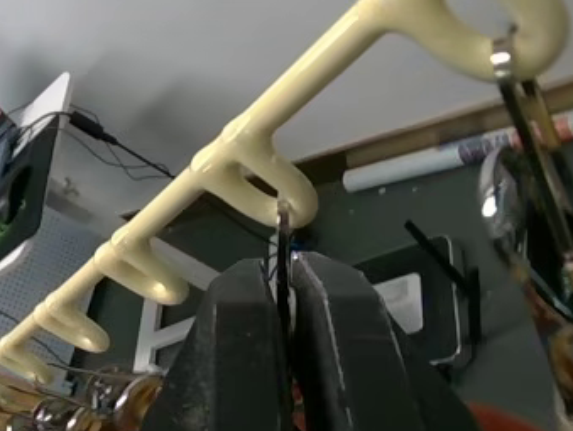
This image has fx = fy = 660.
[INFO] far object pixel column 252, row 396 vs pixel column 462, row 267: pixel column 462, row 267
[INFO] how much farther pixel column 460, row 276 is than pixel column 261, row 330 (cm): 101.0
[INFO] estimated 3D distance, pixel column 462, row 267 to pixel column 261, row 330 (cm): 109.8
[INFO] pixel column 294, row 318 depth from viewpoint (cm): 8.9
